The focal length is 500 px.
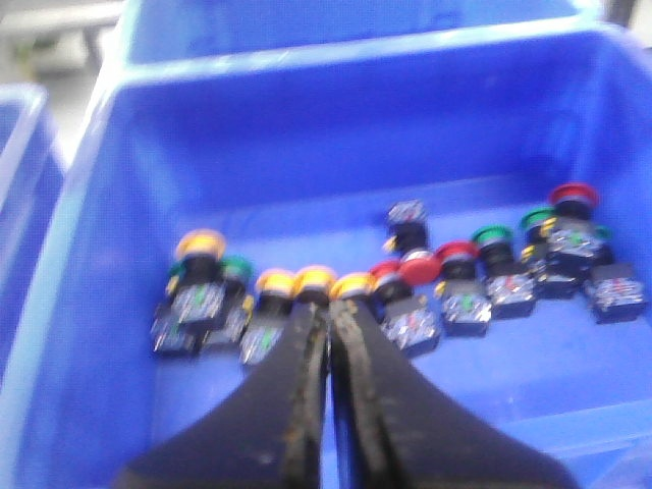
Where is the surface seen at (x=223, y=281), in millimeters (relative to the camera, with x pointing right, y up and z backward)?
(-85, -49, -412)

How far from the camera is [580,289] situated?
1.390ft

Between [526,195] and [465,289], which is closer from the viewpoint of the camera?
[465,289]

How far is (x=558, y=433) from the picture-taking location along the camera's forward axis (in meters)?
0.208

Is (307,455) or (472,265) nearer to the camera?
(307,455)

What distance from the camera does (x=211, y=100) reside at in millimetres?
420

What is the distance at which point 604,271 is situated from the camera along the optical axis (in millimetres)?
407

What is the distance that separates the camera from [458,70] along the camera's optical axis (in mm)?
428

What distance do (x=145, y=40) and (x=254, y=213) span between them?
19.8cm

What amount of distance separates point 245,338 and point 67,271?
0.489 feet

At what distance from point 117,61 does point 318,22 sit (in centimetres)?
30.0

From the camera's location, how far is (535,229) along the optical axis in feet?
1.458

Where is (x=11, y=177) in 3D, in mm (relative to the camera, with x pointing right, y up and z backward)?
(-211, 30, -338)

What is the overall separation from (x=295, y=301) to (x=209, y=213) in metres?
0.155

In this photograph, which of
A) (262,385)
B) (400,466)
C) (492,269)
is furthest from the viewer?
(492,269)

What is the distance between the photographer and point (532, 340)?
0.404 metres

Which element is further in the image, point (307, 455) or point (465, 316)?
point (465, 316)

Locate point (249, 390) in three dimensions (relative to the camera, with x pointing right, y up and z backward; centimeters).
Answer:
(-1.3, -2.8, -8.4)

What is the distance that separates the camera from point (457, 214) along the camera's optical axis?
501mm

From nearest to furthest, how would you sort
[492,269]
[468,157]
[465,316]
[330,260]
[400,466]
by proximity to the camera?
[400,466] → [465,316] → [492,269] → [330,260] → [468,157]

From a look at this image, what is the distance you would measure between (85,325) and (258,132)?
8.84 inches

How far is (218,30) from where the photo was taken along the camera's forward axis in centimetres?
63.9

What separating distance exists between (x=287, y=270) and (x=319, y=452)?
0.373m
